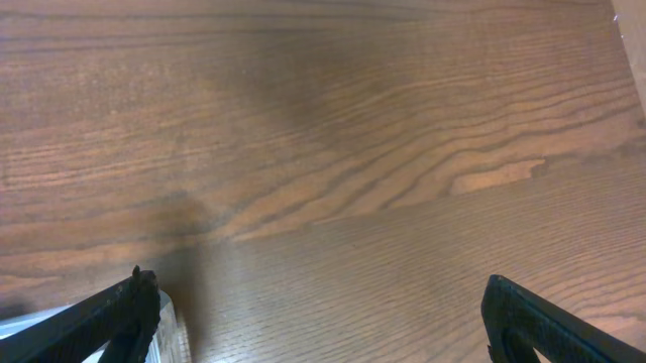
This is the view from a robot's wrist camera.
### If I'm looking through this camera, how far away is point 89,334? Use mm. No need to be exact. Leave out the unit.
68

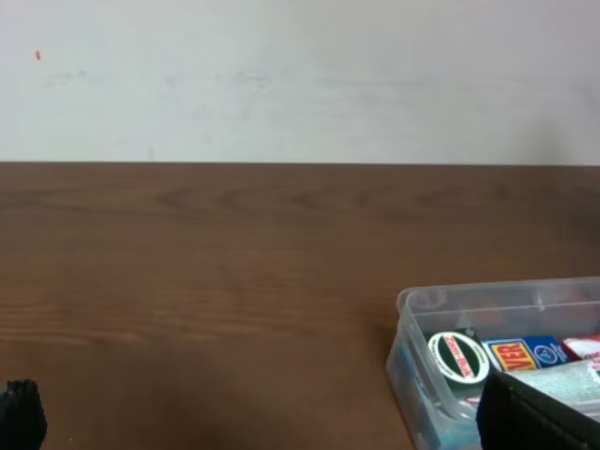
### If I'm looking through this camera, how far away is point 525,301? Use mm. No need to be exact. Leave out the unit.
491

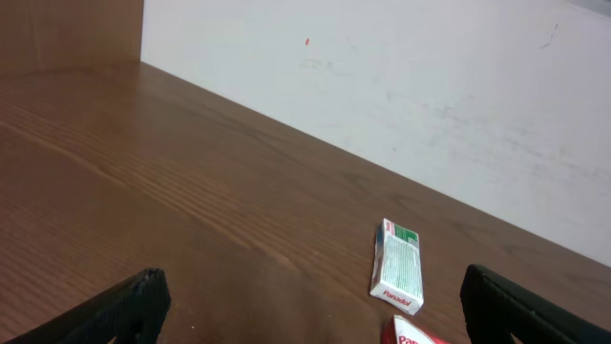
### If I'm looking through this camera, how far away is point 499,151? Use mm. No need to be exact. Leave out the unit.
550

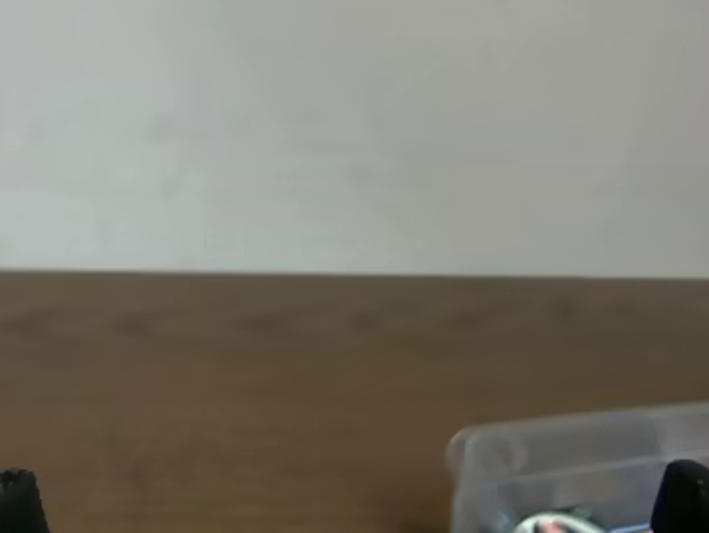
### If I'm looking through this camera, how far away is point 44,430? Use mm. No need to be exact. Leave out the unit.
399

